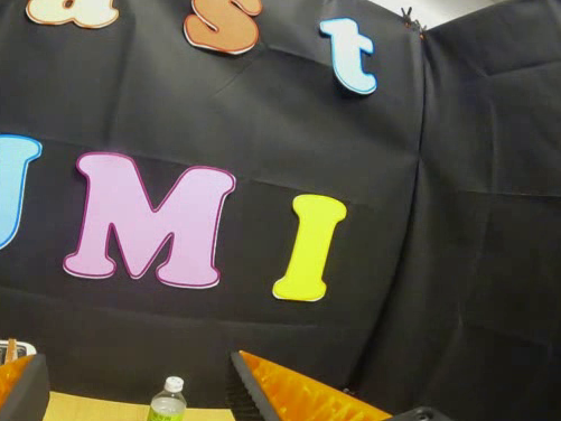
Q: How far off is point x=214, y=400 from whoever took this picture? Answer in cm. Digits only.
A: 85.4
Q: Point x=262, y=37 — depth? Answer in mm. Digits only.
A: 866
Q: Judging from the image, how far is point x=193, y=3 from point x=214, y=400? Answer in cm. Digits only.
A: 118.4
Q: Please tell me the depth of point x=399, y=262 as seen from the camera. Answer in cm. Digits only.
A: 111.3
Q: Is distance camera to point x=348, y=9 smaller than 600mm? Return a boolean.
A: false
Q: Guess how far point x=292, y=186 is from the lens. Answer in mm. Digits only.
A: 912
